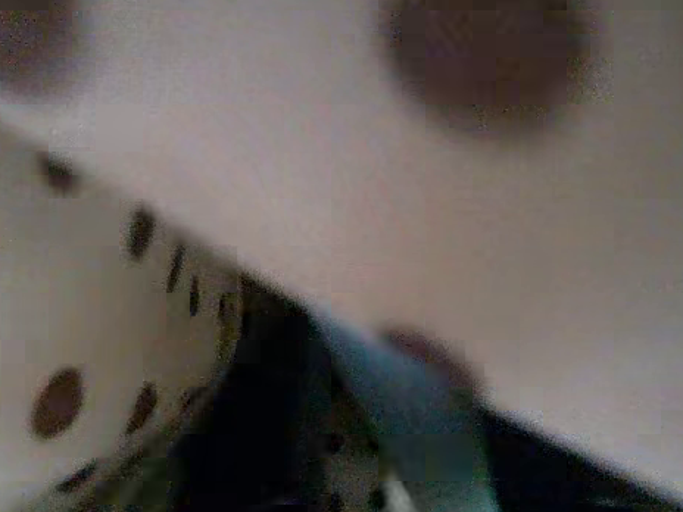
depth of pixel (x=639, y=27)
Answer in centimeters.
4.8 cm
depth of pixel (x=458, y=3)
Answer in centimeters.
4.9 cm
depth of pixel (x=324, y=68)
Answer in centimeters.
5.4 cm
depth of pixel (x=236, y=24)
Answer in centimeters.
5.4 cm
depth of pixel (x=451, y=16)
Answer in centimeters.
4.9 cm
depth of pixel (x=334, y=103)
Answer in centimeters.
5.5 cm
